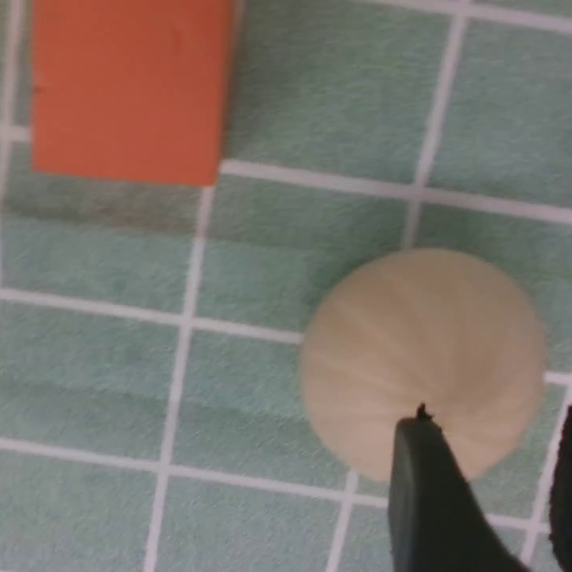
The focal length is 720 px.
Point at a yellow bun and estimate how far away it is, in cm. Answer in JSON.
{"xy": [423, 336], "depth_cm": 14.1}
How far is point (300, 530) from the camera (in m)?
0.191
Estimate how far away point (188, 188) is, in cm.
17.2
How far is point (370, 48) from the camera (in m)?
0.162
